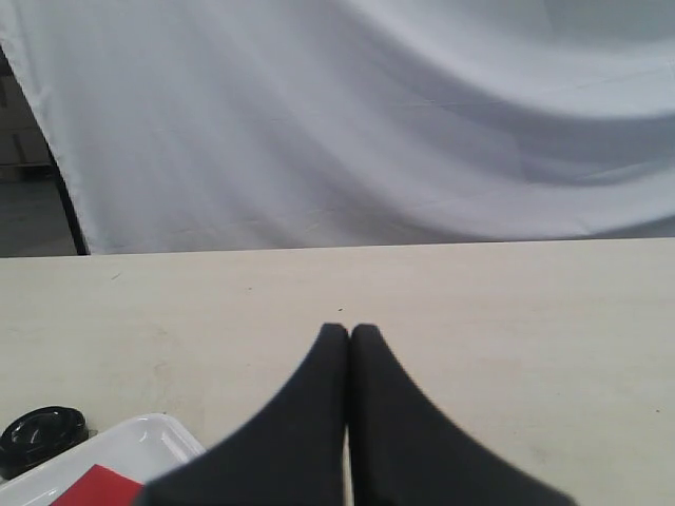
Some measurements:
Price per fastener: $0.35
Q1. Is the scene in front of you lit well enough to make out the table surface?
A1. Yes, the lighting is bright enough to see the table surface clearly.

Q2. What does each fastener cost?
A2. Each fastener costs $0.35.

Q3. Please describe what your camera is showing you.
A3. I see a pale wooden table with a white sheet hanging behind it, dark gripper fingers at the bottom, and a white tray-like object with something red in it and a round black object at the lower left.

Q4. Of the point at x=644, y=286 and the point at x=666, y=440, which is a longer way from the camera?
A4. point at x=644, y=286

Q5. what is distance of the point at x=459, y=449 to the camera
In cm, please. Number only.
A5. 6.9

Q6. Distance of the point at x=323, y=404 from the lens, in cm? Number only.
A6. 8.1

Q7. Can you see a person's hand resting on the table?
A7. No, there is no hand on the table.

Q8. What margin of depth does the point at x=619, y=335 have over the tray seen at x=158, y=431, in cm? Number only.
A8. 9.3

